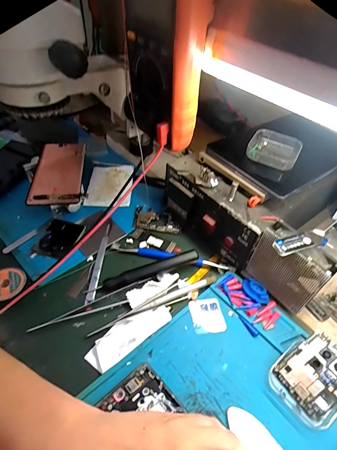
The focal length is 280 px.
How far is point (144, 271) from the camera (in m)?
0.346
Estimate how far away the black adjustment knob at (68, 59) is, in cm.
28.5
